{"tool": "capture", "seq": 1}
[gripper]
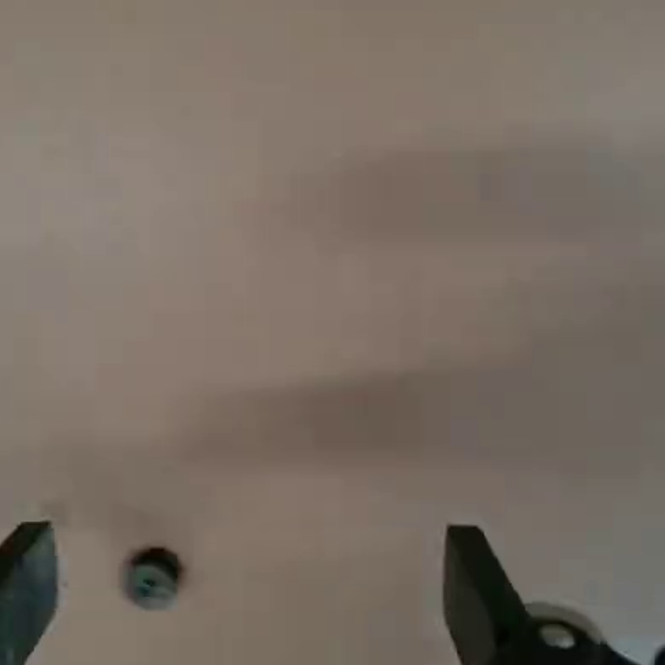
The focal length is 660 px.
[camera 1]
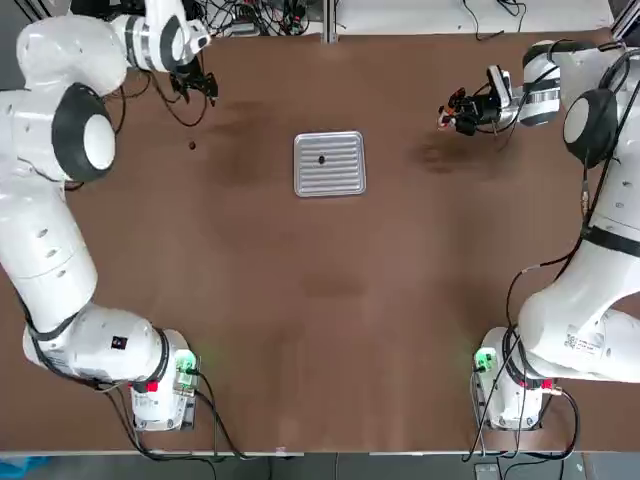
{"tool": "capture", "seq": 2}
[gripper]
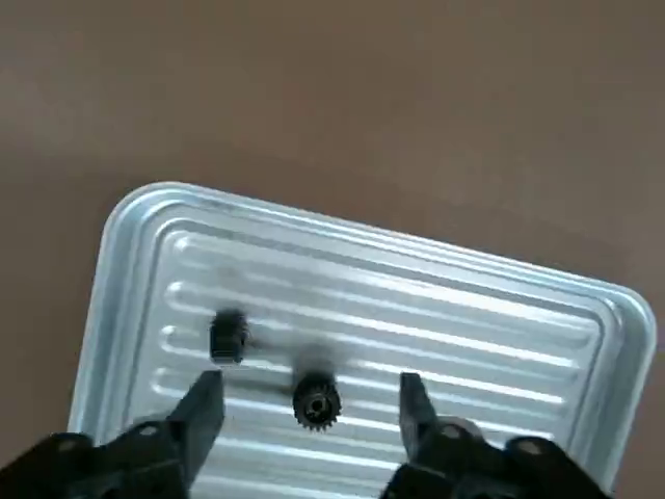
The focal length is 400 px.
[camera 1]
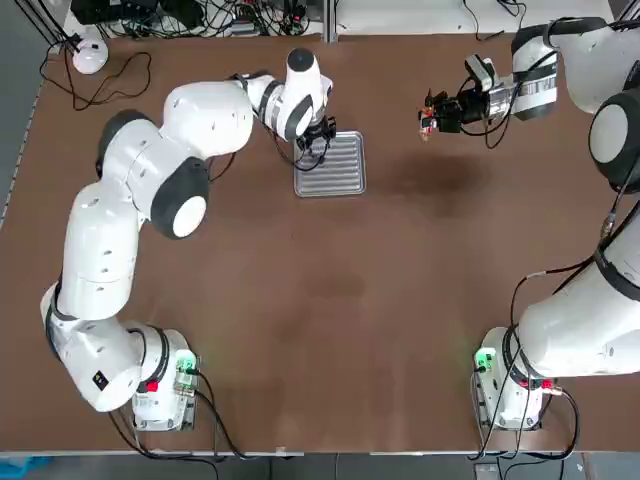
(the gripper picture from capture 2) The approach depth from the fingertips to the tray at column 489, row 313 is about 42 millimeters.
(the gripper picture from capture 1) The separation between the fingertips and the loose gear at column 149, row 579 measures 122 millimeters.
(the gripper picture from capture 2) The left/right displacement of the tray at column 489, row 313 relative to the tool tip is 83 millimeters to the right.
